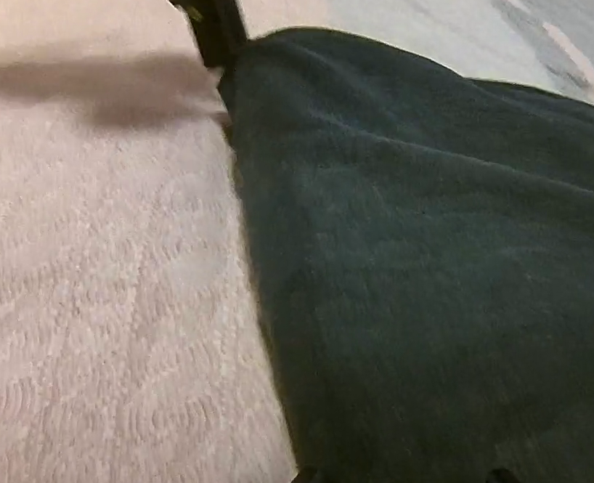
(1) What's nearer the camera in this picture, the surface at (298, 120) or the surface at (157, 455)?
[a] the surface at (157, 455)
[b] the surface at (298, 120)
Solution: [a]
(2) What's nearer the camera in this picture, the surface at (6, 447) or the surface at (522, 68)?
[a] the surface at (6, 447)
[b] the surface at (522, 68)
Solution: [a]
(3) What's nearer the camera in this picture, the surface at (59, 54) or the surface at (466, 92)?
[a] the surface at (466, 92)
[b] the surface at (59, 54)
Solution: [a]
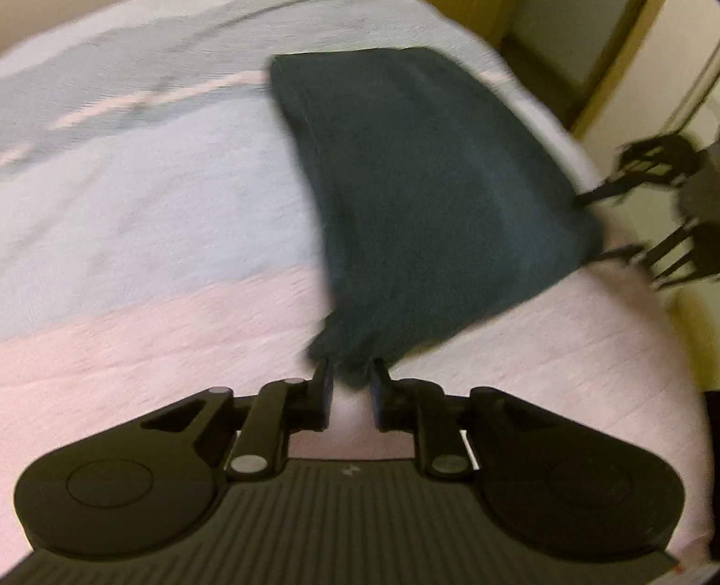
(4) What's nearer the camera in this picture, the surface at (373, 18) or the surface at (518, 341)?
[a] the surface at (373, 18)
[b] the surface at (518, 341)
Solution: [b]
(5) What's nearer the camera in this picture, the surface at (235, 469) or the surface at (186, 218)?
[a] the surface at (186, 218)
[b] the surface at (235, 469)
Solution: [b]
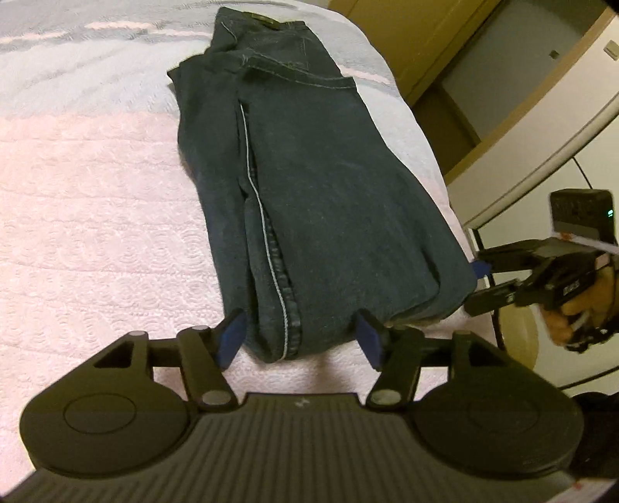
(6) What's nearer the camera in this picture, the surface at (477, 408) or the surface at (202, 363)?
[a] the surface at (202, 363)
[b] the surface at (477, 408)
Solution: [b]
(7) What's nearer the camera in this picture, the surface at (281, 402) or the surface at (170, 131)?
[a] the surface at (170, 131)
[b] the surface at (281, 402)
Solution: [b]
